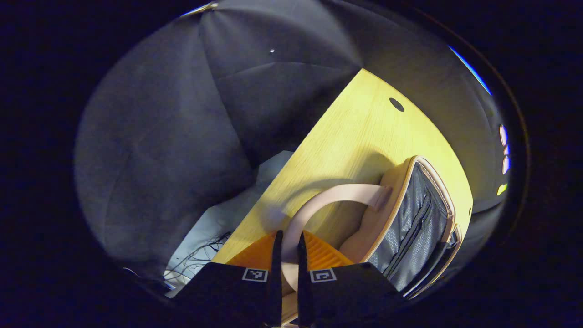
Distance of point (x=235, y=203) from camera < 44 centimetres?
no

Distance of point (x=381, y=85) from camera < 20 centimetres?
no

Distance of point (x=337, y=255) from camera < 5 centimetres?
no

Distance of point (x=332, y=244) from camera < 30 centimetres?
yes

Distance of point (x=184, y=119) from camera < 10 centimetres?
no

